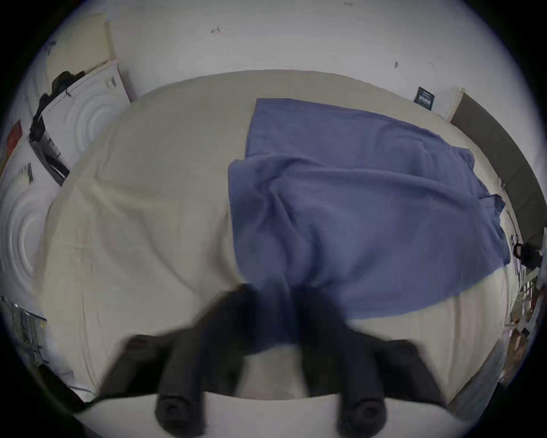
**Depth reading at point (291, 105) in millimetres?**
241mm.

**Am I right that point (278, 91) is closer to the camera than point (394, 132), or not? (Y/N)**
N.

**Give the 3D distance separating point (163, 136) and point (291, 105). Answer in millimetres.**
233mm.

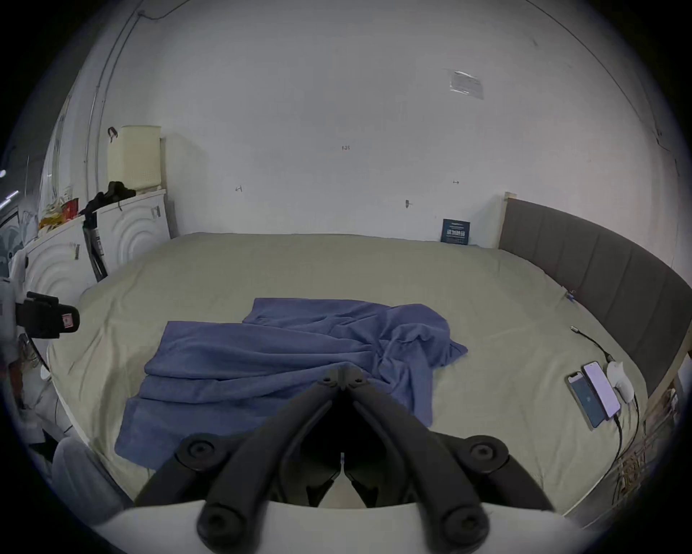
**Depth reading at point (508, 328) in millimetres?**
366mm.

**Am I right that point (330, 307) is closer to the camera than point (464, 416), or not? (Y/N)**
N.

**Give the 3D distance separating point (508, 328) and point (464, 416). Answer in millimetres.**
268mm.

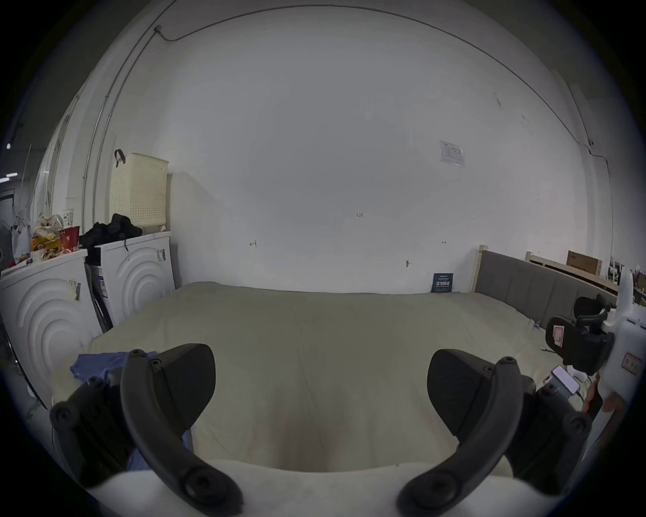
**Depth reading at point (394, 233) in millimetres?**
1110mm.

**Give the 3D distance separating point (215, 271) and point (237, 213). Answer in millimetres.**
422mm.

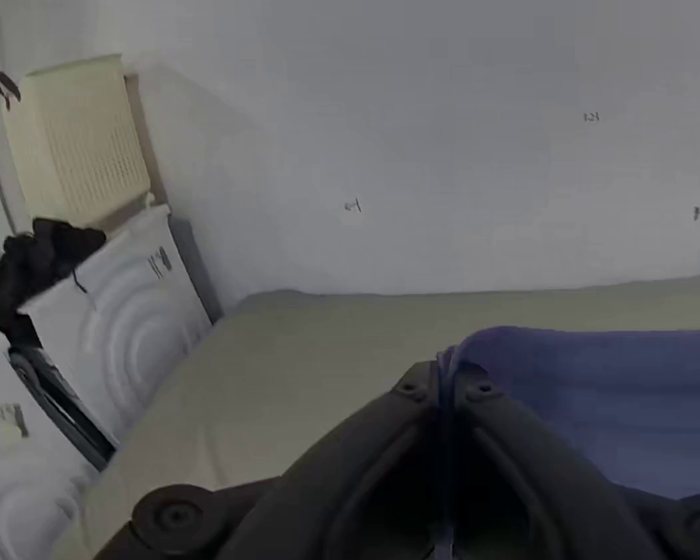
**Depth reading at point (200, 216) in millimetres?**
1247mm.

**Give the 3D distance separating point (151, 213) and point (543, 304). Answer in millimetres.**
1150mm.

